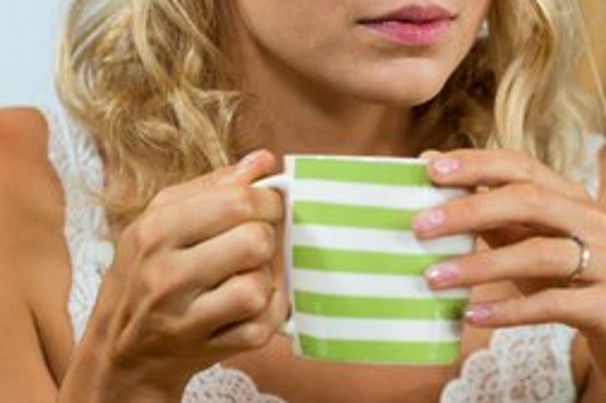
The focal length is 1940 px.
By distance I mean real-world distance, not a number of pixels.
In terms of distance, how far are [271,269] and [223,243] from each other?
0.05m

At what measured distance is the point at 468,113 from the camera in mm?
1409

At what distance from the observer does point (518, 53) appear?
1.35m

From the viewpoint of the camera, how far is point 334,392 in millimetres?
1364

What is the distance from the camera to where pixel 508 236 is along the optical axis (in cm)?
105

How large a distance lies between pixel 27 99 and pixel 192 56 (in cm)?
65

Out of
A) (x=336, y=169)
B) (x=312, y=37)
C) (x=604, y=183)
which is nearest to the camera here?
(x=336, y=169)

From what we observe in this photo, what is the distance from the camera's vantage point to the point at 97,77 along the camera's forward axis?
54.1 inches

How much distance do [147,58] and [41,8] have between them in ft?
2.14

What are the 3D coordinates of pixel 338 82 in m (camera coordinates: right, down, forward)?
(0.02, -0.07, 1.19)

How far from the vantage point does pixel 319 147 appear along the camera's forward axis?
1357 millimetres

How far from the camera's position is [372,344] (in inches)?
38.5

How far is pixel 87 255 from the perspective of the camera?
4.36ft

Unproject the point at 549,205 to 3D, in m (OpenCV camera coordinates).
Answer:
(0.13, 0.00, 1.02)

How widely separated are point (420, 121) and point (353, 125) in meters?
0.08

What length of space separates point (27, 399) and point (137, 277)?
0.27m

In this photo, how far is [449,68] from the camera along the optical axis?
118 cm

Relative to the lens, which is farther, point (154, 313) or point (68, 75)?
point (68, 75)

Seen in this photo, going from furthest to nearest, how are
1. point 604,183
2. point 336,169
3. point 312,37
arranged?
1. point 604,183
2. point 312,37
3. point 336,169

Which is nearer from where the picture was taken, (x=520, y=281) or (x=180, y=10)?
(x=520, y=281)

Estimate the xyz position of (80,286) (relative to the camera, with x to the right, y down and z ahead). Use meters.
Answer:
(-0.15, 0.06, 1.32)
